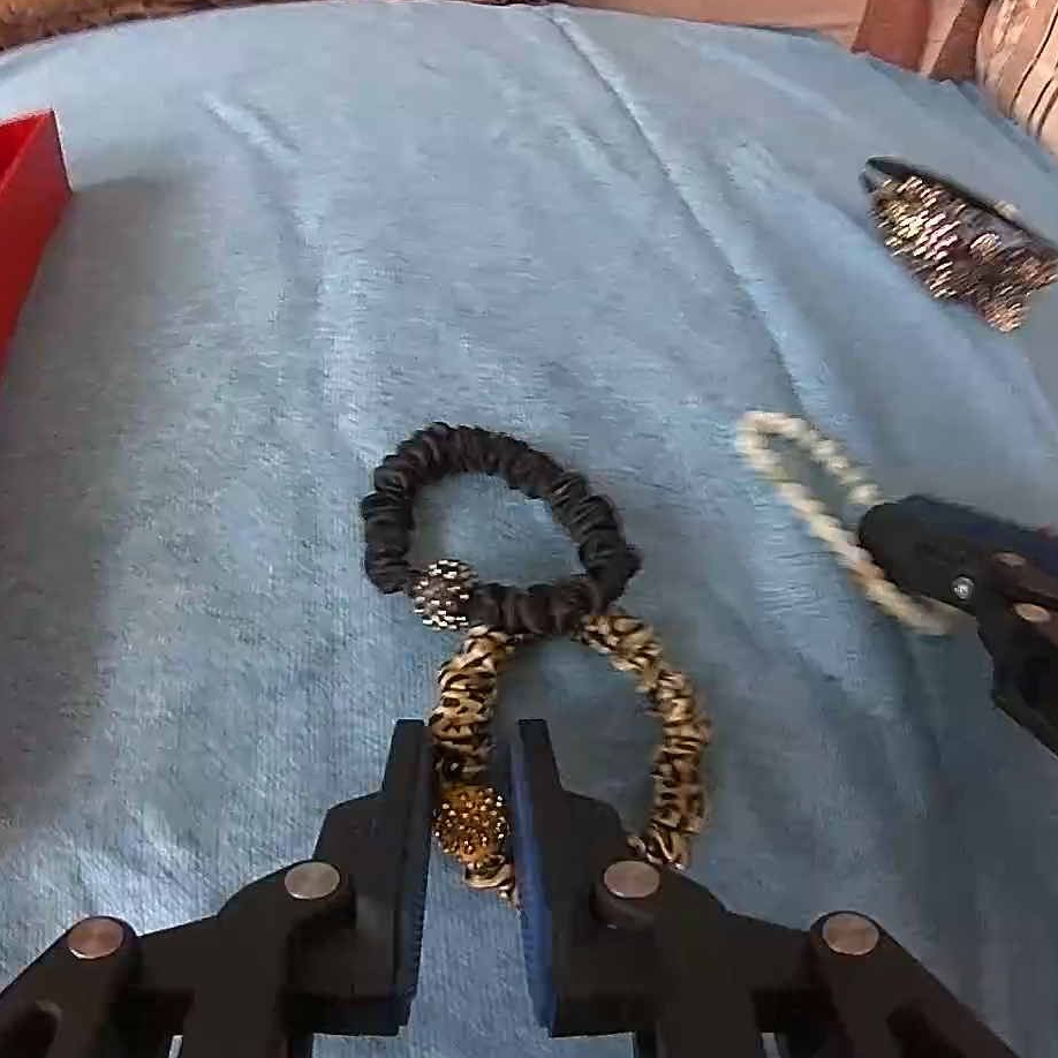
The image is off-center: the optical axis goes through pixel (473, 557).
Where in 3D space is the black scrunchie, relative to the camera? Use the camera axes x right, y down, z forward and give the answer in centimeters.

[-0.9, -2.3, 15.7]

